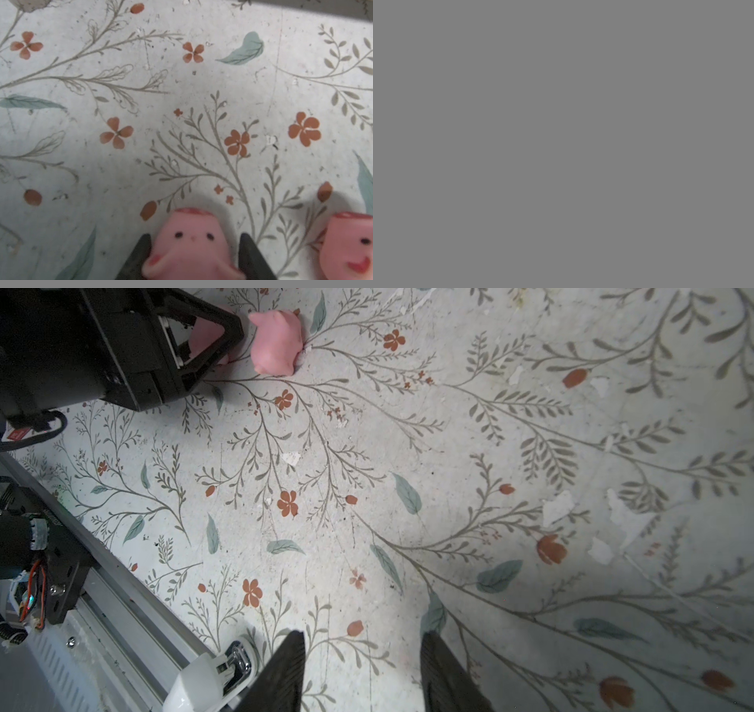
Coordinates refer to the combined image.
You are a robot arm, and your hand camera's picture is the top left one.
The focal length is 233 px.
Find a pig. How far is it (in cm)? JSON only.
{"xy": [190, 269], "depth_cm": 7.5}
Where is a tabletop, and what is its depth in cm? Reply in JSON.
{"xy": [78, 80], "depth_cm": 11.4}
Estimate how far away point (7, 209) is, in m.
0.098
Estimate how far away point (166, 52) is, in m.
0.122
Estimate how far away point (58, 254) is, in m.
0.095
